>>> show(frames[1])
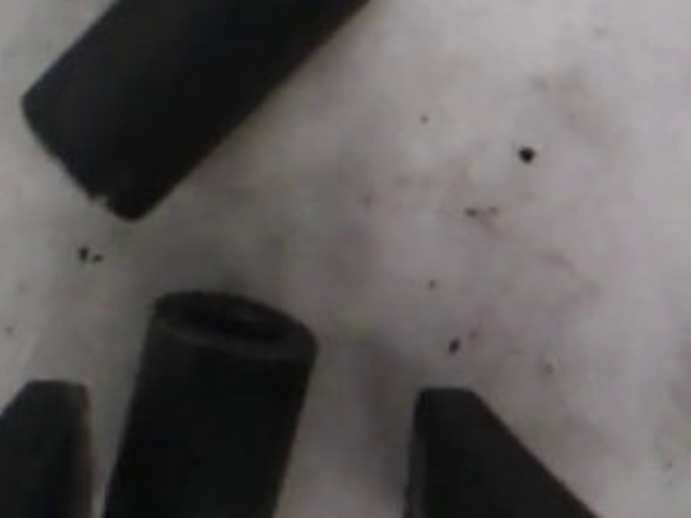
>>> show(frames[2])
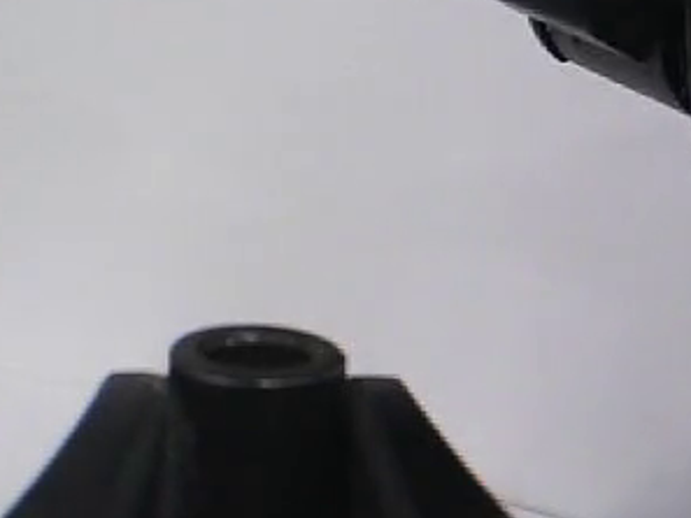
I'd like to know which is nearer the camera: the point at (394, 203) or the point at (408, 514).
point at (408, 514)
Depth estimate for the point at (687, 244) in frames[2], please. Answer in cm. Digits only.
70.6
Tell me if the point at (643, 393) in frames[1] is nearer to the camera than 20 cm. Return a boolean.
true
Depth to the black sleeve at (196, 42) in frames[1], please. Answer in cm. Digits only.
10.6
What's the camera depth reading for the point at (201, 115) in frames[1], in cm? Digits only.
10.9
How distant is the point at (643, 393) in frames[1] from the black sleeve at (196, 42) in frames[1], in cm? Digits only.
6.2
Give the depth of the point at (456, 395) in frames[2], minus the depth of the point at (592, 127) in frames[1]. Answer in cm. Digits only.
64.4
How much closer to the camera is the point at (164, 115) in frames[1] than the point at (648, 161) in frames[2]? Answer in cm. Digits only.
57.8
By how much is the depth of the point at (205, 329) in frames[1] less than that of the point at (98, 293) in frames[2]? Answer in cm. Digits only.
64.3
